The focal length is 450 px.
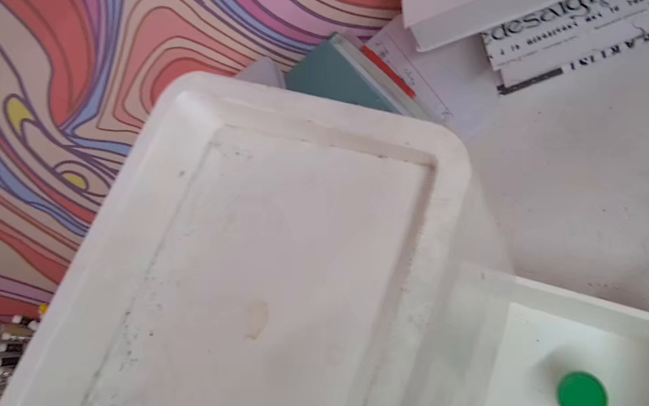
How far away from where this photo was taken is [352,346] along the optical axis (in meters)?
0.21

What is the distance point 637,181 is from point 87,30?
558mm

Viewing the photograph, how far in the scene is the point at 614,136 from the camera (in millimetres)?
419

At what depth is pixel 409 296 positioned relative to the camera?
197 millimetres

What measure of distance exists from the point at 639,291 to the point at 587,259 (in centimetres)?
4.4

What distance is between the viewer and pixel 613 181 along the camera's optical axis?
0.40m

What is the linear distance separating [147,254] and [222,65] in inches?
13.85

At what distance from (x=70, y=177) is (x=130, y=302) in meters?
0.38

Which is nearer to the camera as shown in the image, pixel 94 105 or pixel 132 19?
pixel 132 19

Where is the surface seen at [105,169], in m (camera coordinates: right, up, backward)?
(-0.287, 0.041, -0.600)

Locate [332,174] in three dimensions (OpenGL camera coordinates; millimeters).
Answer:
(5, 15, -251)

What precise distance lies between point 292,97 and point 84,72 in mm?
371

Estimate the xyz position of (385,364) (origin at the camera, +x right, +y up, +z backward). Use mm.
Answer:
(26, -63, -190)

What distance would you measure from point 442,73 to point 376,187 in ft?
1.13

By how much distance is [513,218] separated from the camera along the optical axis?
433 mm

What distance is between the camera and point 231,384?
23.0 cm

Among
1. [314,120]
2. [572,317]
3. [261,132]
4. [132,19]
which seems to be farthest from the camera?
[132,19]

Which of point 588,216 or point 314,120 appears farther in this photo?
point 588,216

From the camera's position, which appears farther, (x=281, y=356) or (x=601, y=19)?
(x=601, y=19)

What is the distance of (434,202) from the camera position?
207mm

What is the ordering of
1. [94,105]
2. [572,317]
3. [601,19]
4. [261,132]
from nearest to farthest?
1. [261,132]
2. [572,317]
3. [601,19]
4. [94,105]

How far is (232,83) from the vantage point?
27.3 cm

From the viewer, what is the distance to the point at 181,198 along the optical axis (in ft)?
0.98
